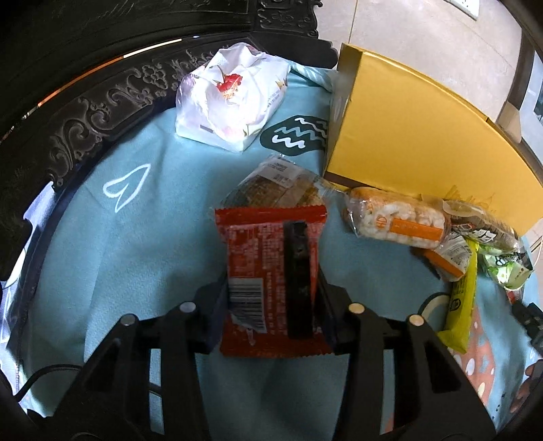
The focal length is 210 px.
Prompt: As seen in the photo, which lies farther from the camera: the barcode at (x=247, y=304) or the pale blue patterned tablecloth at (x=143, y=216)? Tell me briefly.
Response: The pale blue patterned tablecloth lies farther out.

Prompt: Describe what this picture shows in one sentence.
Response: A dark gripper is at a red packet, with several other wrapped packets, a crumpled white bag and a big yellow box around it on a blue patterned cloth, beside carved dark wood.

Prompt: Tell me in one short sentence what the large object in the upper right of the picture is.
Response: It is a yellow cardboard box.

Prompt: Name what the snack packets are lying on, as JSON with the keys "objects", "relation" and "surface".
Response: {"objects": "snack packets", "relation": "on", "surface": "blue patterned cloth"}

